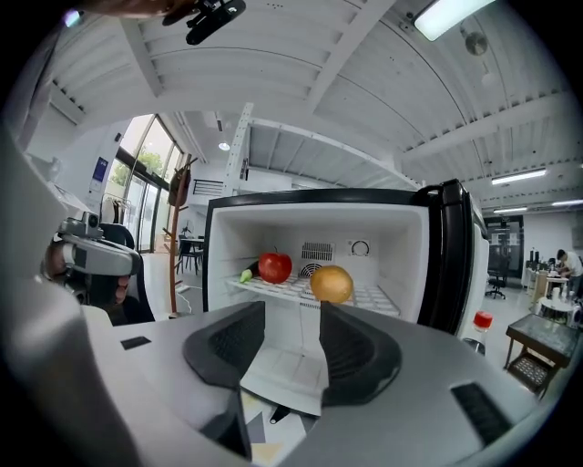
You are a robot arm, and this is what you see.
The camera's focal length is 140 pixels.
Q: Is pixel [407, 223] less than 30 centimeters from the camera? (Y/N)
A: Y.
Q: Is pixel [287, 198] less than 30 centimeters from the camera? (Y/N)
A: Y.
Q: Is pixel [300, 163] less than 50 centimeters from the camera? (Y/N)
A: N.
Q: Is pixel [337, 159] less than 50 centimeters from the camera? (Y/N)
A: N.
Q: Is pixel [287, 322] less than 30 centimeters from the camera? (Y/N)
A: N.
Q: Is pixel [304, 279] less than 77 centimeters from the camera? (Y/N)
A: Y.
